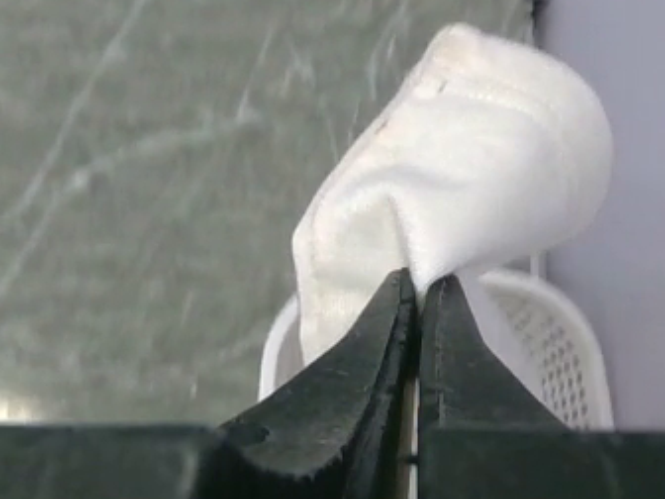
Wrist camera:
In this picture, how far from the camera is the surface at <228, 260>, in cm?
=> I'd say 62.3cm.
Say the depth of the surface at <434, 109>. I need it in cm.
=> 16.7cm, roughly.
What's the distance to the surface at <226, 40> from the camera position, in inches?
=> 27.1in.
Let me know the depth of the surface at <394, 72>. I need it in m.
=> Depth: 0.700m.
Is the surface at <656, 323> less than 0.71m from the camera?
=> yes
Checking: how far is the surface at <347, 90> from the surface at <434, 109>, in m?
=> 0.533m
